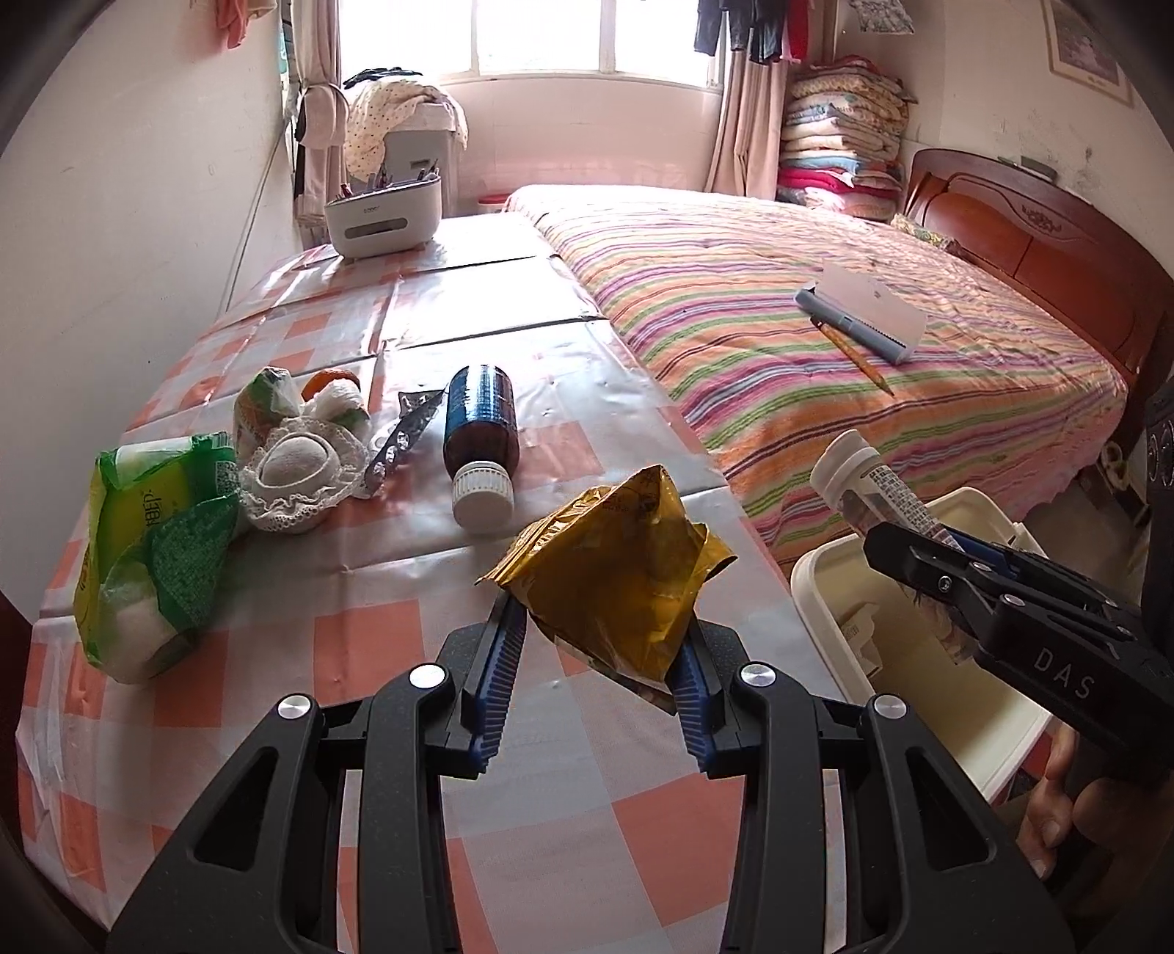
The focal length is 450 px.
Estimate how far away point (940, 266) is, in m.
1.027
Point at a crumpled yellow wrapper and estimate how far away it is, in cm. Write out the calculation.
Position in the image: (622, 580)
Opposite edges: (568, 643), (685, 511)
Size in the image = √((685 - 568)² + (643 - 511)²) = 176 px
True size ≈ 4.2 cm
Distance = focal length × true size / size in the image = 450 × 4.2 / 176 = 10.7 cm
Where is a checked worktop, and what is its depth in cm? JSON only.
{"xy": [368, 660], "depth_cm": 17.1}
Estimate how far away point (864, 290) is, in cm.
41.8
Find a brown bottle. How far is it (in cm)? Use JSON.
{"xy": [481, 439], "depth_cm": 22.9}
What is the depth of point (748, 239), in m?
0.723
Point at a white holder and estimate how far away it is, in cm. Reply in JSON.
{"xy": [384, 215], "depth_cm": 58.5}
